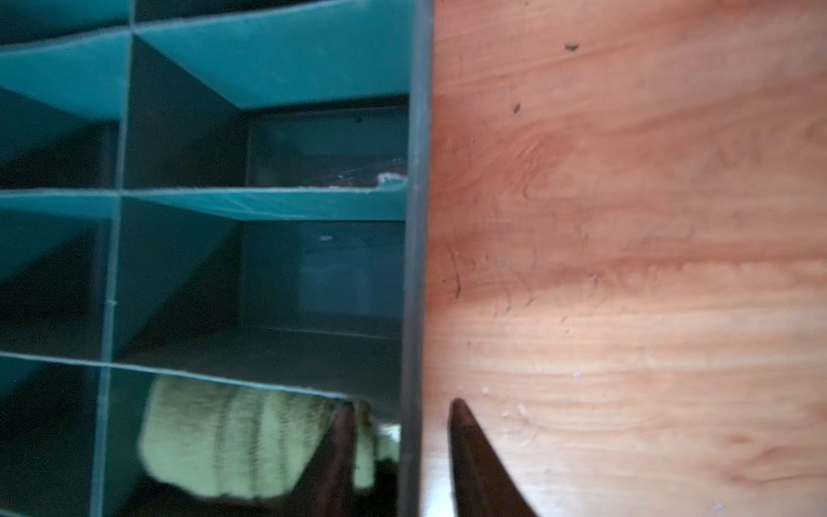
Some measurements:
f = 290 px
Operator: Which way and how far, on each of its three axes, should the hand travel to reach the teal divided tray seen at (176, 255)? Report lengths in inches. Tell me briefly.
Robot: 4.0 inches to the left, 1.0 inches up and 2.2 inches forward in the gripper frame.
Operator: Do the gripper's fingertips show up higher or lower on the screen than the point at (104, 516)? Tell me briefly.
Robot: In the image, the gripper's fingertips appear higher than the point at (104, 516).
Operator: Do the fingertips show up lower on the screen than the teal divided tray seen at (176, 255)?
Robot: Yes.
